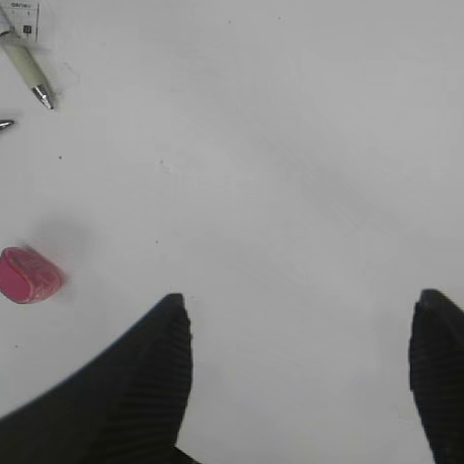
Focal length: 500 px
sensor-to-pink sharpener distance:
310 mm
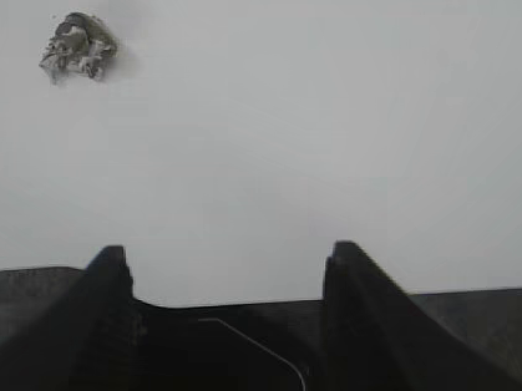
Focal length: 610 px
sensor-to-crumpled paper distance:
310 mm
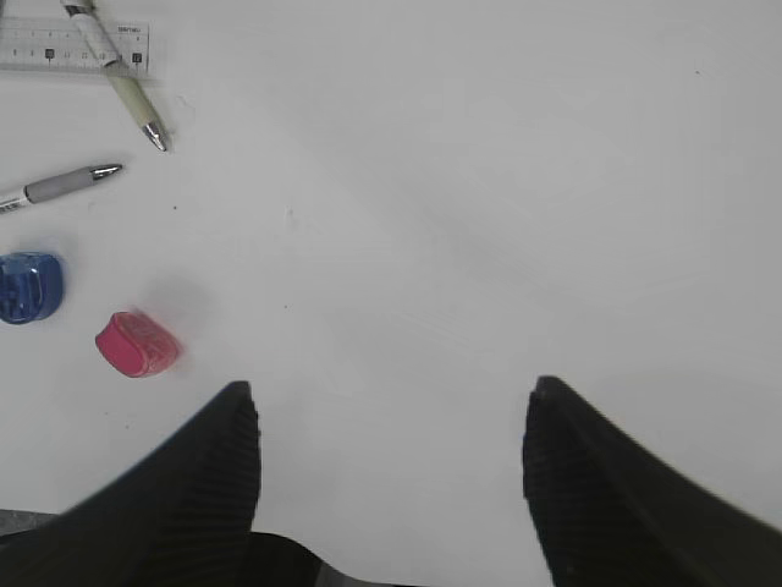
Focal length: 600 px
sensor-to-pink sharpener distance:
323 mm
